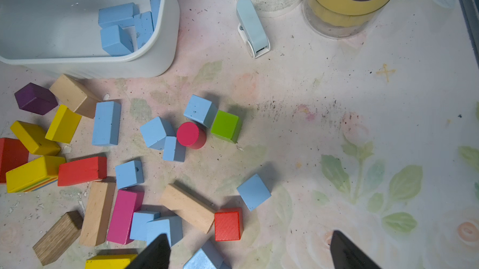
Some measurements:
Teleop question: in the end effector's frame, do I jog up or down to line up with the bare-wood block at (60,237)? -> down
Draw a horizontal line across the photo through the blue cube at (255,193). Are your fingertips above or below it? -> Below.
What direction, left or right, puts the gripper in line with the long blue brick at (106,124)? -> left
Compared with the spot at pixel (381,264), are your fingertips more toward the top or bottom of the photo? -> Top.
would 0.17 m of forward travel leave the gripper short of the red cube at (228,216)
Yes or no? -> No.
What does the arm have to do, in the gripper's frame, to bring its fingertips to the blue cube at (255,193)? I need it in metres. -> right by 0.009, then down by 0.063, then forward by 0.099
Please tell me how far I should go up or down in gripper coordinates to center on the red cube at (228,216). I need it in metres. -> down by 0.084
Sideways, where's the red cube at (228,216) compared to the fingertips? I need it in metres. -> left by 0.022
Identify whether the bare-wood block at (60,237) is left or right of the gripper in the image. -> left
